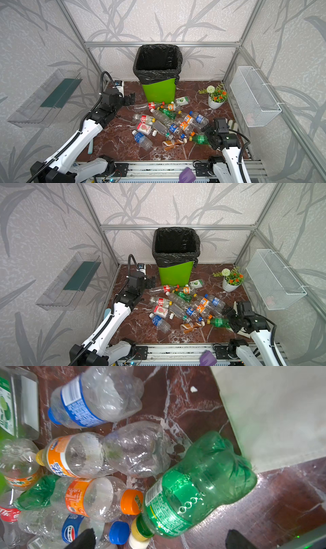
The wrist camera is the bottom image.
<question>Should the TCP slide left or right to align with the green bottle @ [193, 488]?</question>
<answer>right</answer>
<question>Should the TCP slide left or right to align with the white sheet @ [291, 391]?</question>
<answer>right</answer>
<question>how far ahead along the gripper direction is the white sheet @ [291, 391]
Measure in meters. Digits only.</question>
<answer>0.066</answer>
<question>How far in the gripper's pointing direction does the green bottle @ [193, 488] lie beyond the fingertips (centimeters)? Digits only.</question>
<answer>3.6</answer>
